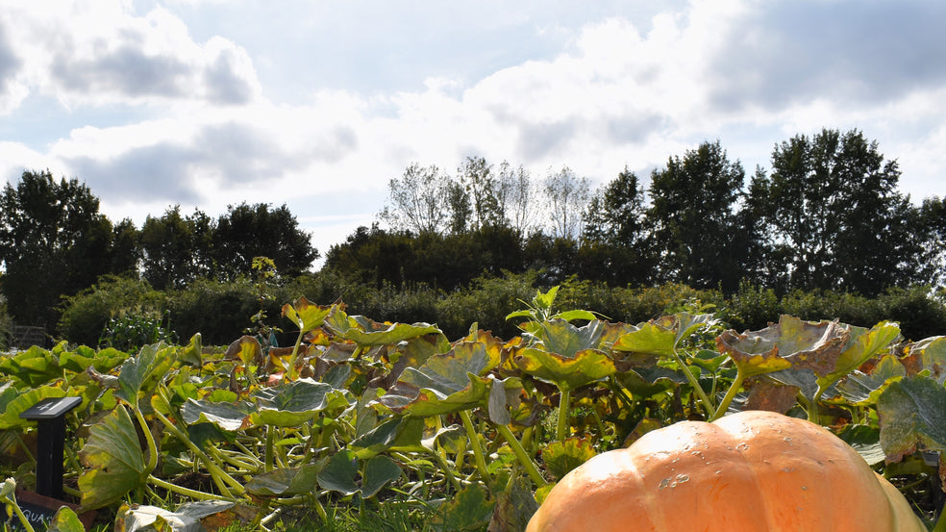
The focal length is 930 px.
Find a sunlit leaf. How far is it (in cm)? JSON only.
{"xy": [786, 347], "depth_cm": 225.8}
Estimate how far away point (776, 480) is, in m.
1.951
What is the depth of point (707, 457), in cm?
198.5
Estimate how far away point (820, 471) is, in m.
1.957
